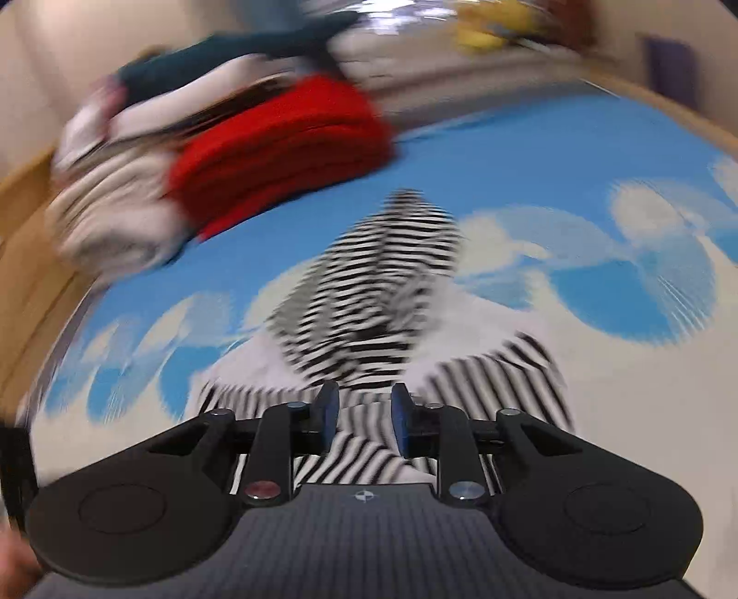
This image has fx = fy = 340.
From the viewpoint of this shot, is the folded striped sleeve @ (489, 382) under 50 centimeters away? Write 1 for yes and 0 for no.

1

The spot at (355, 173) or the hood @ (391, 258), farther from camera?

Probably the spot at (355, 173).

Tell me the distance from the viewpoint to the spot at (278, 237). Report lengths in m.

That's 0.718 meters.

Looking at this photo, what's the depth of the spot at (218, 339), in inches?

21.2 inches or so.

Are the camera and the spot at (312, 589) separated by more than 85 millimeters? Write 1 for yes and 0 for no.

0

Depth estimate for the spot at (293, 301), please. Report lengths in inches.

It's 19.6 inches away.

